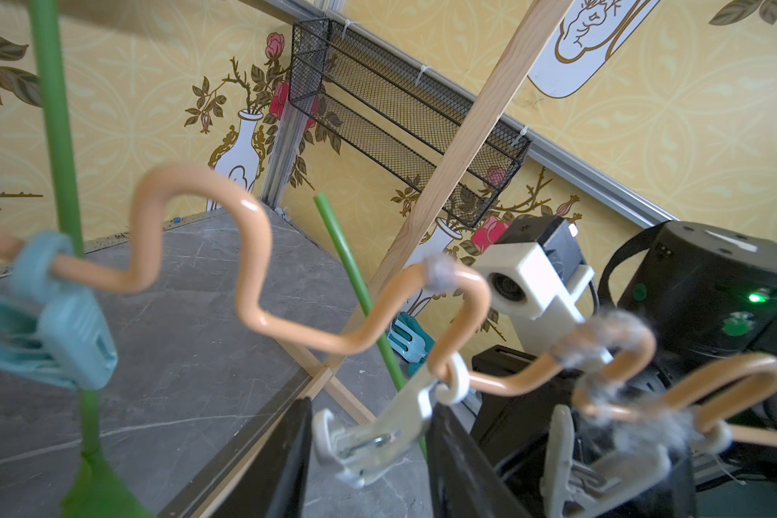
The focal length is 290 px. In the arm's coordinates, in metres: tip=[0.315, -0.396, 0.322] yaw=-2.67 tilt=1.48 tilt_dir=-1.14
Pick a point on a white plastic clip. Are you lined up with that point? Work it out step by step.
White plastic clip: at (373, 432)
Going straight down, the gripper lands at: (364, 415)
Error right in the image ≈ 0.001 m
Error up in the image ≈ -0.006 m
Image right, in the arm's axes = (cos(yaw), sin(yaw)) = (cos(-2.67), sin(-2.67)) = (-0.891, -0.454)
Image up, in the arm's axes = (-sin(yaw), cos(yaw)) = (0.454, -0.891)
Move = error right · image right + error up · image up = 0.001 · (-0.891, -0.454) + (-0.006) · (0.454, -0.891) = (-0.004, 0.005) m
Target = tip + move = (0.315, -0.396) + (-0.004, 0.005) = (0.311, -0.391) m
Distance to move = √((-0.004)² + 0.005²) = 0.006 m
Lined up (within 0.02 m)? 0.006 < 0.02, so yes
